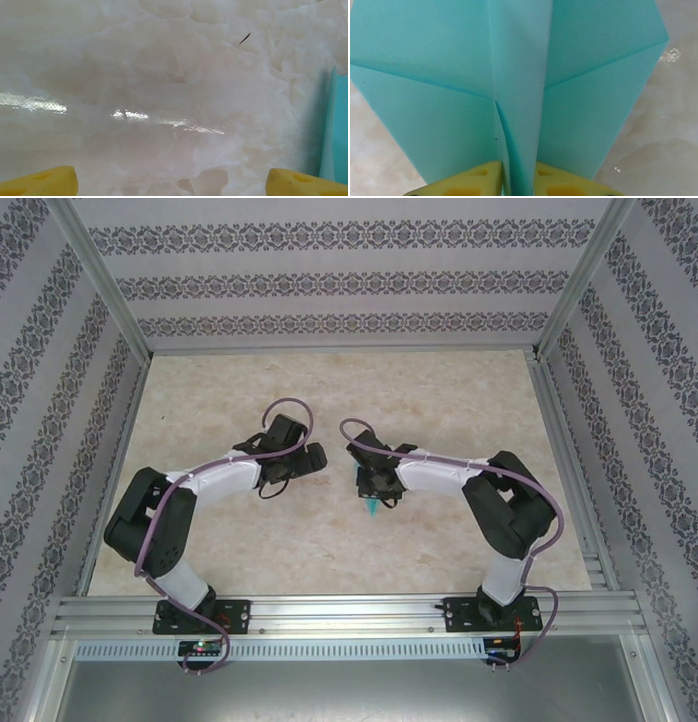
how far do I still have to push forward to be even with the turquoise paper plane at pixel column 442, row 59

2.0 centimeters

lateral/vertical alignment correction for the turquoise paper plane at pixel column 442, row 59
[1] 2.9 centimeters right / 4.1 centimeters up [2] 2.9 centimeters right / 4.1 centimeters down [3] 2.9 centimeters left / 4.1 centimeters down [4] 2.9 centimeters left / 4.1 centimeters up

[4] 2.9 centimeters left / 4.1 centimeters up

